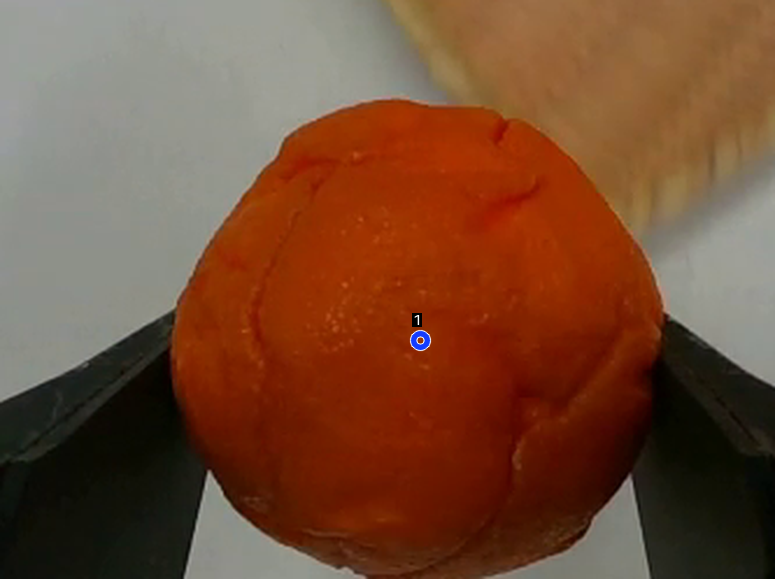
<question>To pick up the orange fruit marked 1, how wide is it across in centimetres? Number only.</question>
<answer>6.0</answer>
